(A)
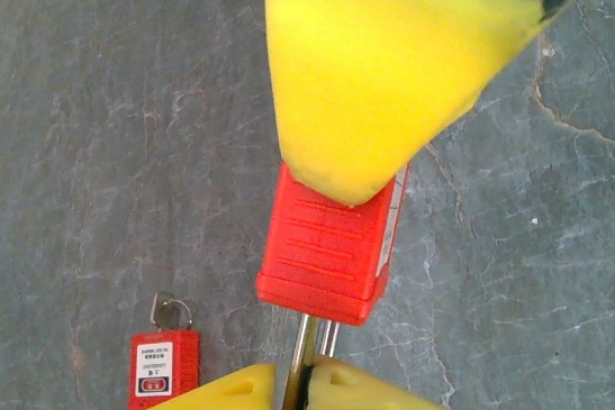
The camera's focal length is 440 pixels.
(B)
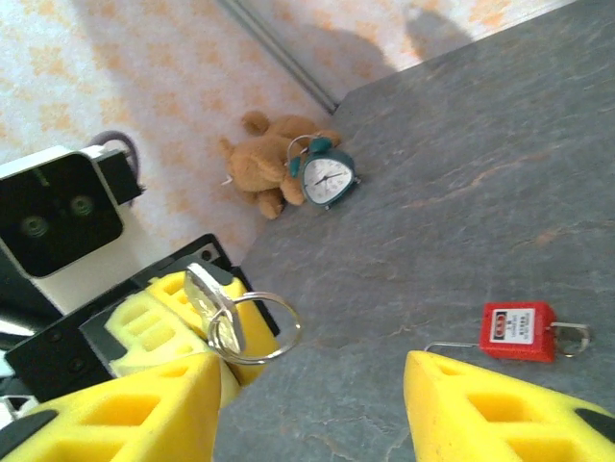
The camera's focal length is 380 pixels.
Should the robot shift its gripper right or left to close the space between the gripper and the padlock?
right
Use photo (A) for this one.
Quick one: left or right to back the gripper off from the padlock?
right
